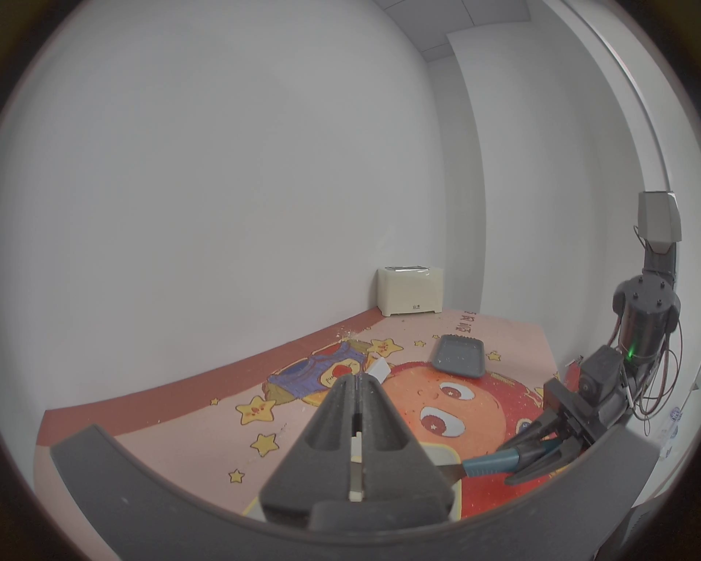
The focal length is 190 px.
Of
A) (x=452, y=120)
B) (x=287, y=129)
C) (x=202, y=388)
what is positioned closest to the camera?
(x=202, y=388)

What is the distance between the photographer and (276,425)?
22.4 centimetres

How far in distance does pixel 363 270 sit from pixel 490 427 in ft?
1.842

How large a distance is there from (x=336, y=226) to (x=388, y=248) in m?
0.293

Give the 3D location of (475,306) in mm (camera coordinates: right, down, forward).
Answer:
(913, 194, 1260)

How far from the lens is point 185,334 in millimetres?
290

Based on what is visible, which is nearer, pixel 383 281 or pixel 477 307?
pixel 383 281

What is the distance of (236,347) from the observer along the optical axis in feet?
1.217

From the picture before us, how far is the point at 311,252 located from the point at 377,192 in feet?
1.238

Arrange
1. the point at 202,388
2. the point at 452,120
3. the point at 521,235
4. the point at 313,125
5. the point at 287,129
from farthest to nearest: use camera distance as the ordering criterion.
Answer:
1. the point at 452,120
2. the point at 521,235
3. the point at 313,125
4. the point at 287,129
5. the point at 202,388

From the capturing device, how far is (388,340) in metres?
0.483

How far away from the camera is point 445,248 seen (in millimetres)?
1366

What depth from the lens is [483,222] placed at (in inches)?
44.53

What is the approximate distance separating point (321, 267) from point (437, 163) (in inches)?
47.26

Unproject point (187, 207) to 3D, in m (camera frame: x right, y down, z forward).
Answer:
(-0.305, -0.135, 0.272)

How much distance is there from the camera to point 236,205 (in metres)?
0.344

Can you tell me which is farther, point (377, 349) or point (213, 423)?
point (377, 349)

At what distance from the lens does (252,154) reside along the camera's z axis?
346 millimetres

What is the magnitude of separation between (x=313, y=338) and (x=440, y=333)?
0.356 metres

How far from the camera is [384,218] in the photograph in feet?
2.398

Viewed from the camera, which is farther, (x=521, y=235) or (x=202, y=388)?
(x=521, y=235)

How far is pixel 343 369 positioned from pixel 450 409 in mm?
213

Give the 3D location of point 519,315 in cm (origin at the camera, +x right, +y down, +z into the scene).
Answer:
(111.3, 23.2, 100.5)
